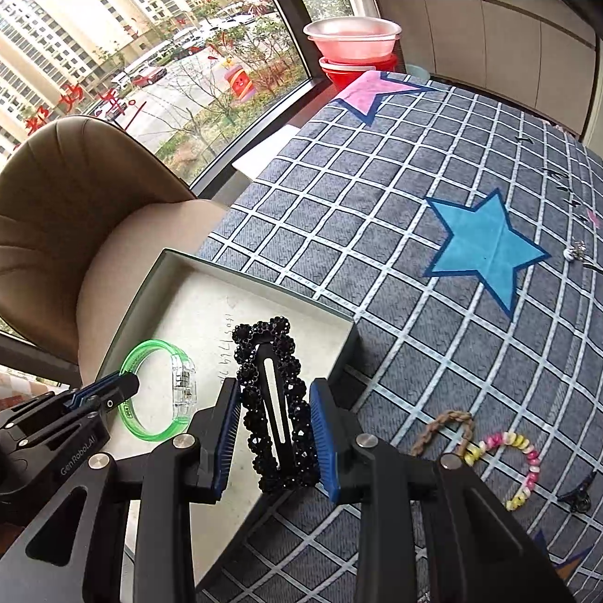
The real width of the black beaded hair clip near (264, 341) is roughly 2.5 centimeters.
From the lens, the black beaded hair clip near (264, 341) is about 13.9 centimeters away.
